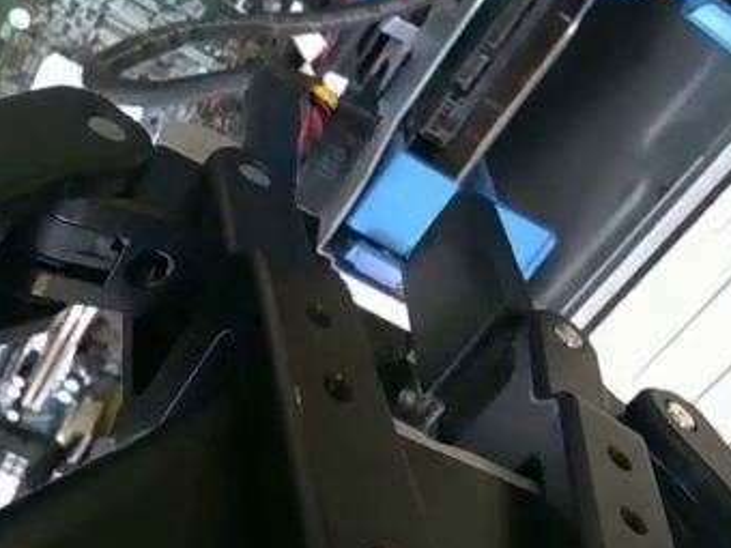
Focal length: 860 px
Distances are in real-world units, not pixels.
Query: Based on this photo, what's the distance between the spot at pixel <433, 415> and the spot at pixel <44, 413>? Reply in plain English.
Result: I get 14.2 inches.
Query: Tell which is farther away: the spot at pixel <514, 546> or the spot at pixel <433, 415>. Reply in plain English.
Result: The spot at pixel <433, 415>, by depth.
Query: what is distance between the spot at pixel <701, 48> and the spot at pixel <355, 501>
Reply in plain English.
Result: Roughly 8.4 inches.
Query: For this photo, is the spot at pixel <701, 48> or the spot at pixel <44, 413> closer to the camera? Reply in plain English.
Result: Should be the spot at pixel <701, 48>.
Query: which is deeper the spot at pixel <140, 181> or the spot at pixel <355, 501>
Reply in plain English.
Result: The spot at pixel <140, 181>, I'd say.
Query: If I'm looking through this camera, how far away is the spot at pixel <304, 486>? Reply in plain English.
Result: The depth is 2.9 inches.
